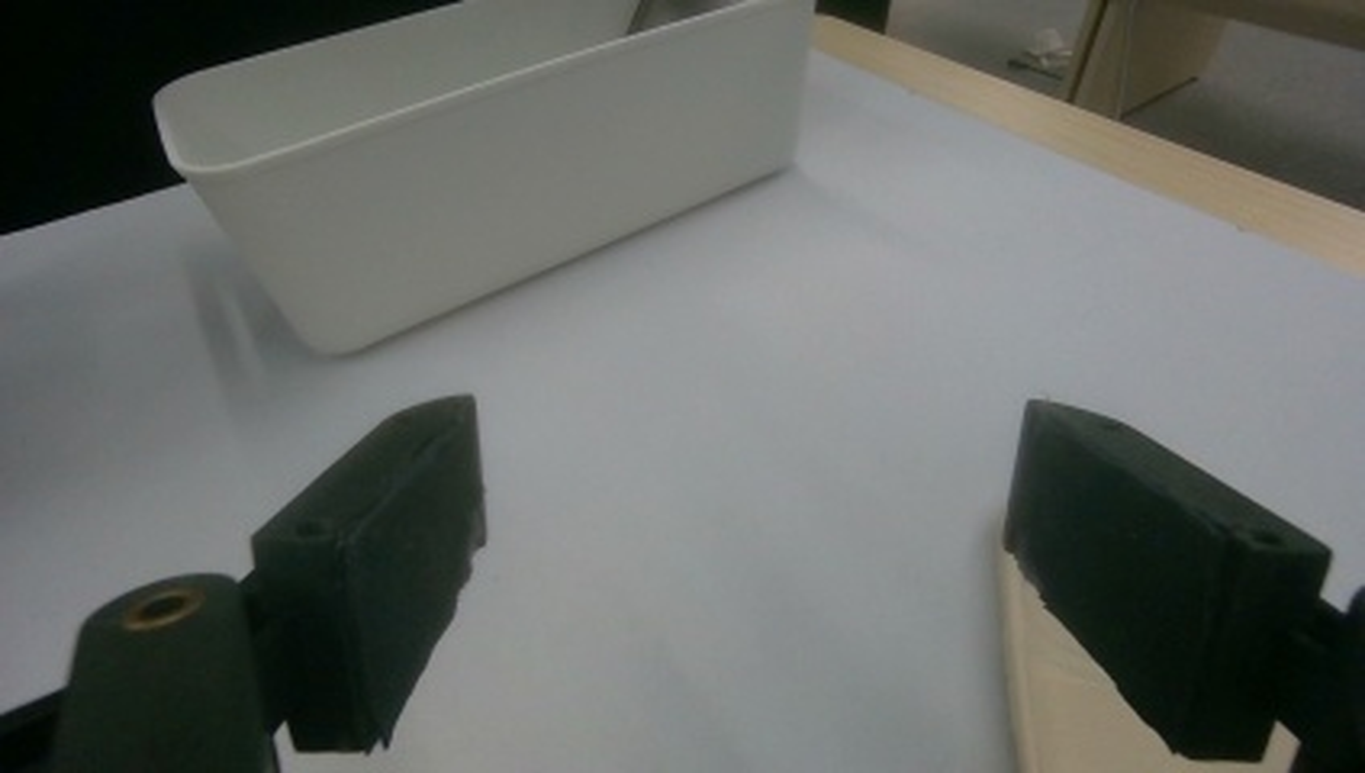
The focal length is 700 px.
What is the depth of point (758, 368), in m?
0.279
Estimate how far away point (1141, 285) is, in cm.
29.9
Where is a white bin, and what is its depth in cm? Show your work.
Location: (484, 178)
Edge pixels: (223, 225), (802, 70)
Span in pixels = √((802 − 223)² + (225 − 70)²) = 599 px
Physical span ≈ 25.5 cm
Distance = focal length × physical span ÷ span in pixels = 700 × 25.5 ÷ 599 = 29.8 cm
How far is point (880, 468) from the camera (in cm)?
24.2
